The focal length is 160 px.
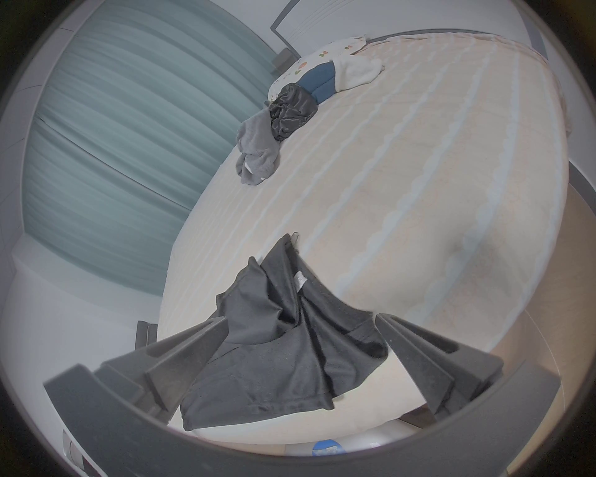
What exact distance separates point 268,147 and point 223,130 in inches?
49.34

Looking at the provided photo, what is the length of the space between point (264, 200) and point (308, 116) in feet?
0.960

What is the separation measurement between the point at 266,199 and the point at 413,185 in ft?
0.946

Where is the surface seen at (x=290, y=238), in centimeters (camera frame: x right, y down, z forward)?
(-1.2, -0.1, 24.7)

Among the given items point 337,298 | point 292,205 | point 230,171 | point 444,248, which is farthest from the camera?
point 230,171

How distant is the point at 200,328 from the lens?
0.068 meters

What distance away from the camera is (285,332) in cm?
17.6

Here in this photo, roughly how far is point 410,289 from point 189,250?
0.896 m

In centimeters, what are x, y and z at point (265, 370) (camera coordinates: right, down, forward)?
(-4.2, 16.6, 16.5)

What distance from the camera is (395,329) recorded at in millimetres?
65

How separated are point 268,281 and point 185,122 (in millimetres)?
1641

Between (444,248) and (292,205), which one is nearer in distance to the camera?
(444,248)

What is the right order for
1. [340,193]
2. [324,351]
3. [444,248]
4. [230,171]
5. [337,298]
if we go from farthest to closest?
1. [230,171]
2. [340,193]
3. [337,298]
4. [324,351]
5. [444,248]

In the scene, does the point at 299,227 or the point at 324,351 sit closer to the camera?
the point at 324,351

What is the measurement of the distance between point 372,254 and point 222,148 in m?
1.630

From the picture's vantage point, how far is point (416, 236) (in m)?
0.133

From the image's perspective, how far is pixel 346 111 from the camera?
0.970 ft

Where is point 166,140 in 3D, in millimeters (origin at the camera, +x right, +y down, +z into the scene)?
(-1179, -873, 1042)

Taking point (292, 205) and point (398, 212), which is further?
point (292, 205)

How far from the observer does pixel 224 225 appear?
1.586 ft

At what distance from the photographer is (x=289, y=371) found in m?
0.146

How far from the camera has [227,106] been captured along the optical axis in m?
1.102

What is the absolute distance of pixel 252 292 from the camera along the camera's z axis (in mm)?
236
